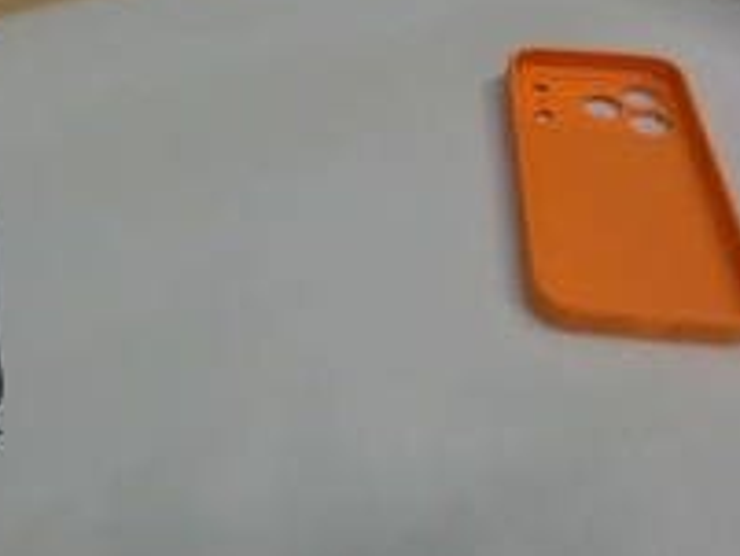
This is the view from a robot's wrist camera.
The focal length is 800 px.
What distance is there between the surface at <377, 31> and the surface at <325, 259>? 0.162 m
Between the surface at <300, 130> and the case at <627, 189>, what's the distance? 0.129 m
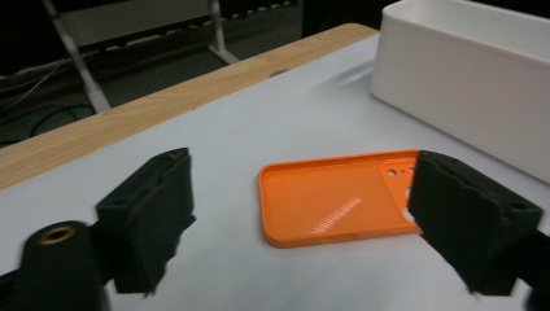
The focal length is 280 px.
What distance is there between the surface at <228, 219> and the case at <331, 205>? 0.081 m
Between the surface at <193, 161> and the surface at <227, 268>, what's the distance? 0.110 m
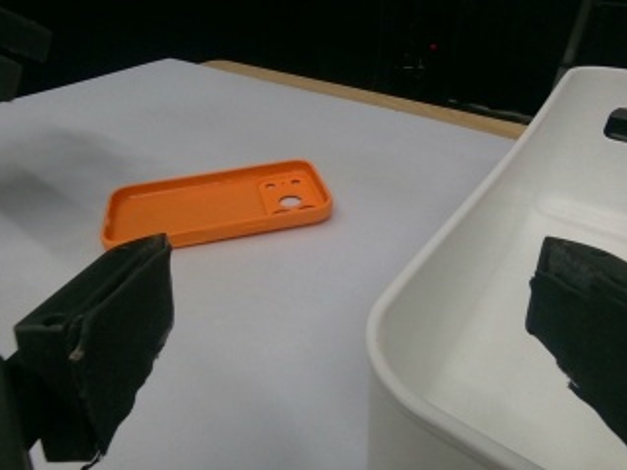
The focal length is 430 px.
What distance is there between the white tray at <520, 284> and the surface at <85, 445>? 0.227 m
Between the surface at <308, 126> and the surface at <396, 284>, what's the distance? 0.351 m
